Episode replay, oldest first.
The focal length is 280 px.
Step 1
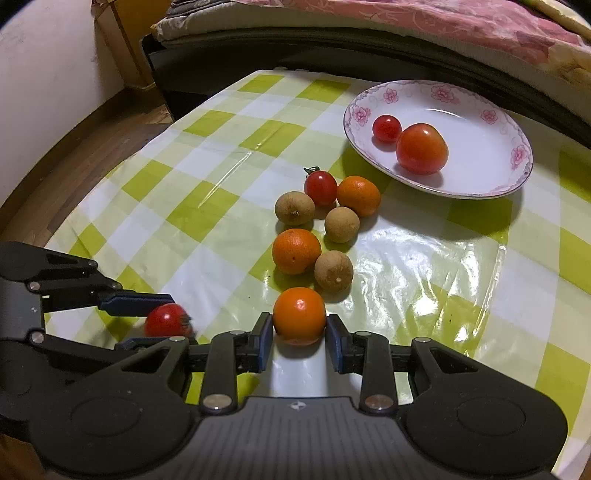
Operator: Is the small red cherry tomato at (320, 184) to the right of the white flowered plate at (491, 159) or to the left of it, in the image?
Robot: Left
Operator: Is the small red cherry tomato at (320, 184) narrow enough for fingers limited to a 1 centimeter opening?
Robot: No
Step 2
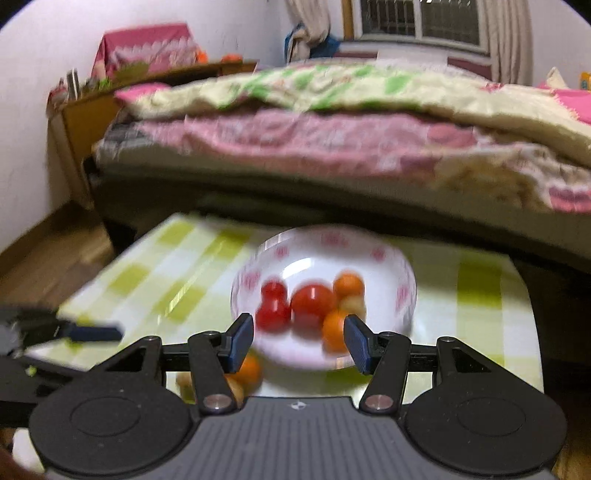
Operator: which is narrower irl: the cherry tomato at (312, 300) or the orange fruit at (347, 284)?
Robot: The orange fruit
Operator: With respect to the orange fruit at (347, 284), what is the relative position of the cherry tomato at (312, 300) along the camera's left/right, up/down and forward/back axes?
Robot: 3.4 centimeters to the left, then 1.2 centimeters down, then 2.0 centimeters back
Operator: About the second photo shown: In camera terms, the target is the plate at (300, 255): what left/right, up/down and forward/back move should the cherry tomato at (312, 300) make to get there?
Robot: 1.0 centimeters to the left, then 3.9 centimeters up, then 8.4 centimeters forward
